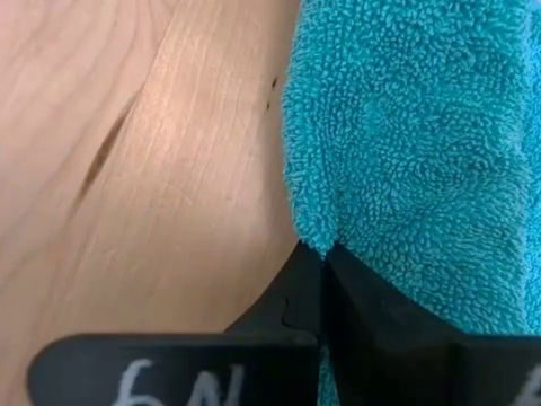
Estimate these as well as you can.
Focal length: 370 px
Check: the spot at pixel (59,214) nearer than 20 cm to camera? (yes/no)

Yes

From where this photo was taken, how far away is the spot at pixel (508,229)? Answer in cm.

10.1 cm

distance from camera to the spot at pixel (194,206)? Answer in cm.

10.6 cm

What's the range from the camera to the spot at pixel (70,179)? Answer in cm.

9.6 cm

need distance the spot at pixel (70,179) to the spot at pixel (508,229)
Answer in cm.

12.0 cm

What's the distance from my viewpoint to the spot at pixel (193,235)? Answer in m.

0.105 m

